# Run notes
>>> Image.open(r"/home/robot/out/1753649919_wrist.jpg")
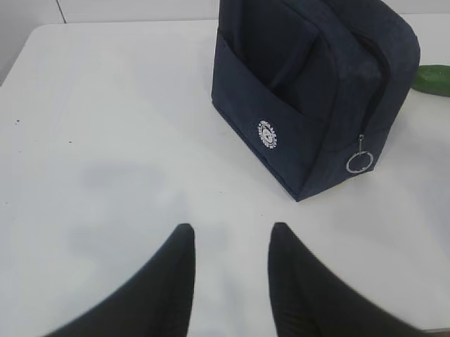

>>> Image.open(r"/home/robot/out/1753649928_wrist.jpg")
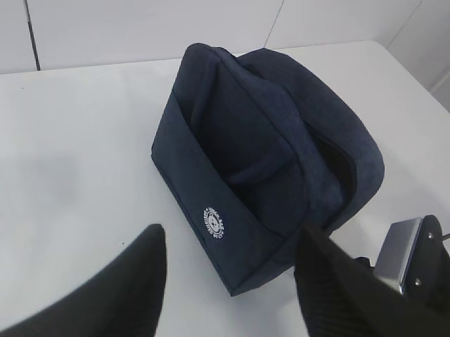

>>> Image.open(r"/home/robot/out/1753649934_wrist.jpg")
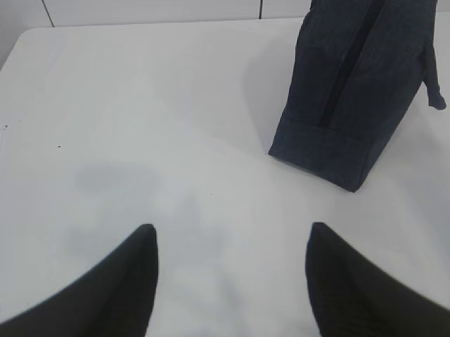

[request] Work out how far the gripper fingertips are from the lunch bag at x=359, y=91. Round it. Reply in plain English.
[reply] It's 26 cm.
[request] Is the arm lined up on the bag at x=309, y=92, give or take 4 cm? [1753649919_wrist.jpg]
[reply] No
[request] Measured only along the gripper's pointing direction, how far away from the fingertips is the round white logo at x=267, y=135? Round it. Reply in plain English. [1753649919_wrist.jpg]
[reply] 27 cm.
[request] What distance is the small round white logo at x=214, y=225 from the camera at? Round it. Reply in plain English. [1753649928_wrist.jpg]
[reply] The depth is 36 cm.
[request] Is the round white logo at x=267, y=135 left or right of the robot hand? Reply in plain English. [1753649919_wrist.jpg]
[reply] That's right.
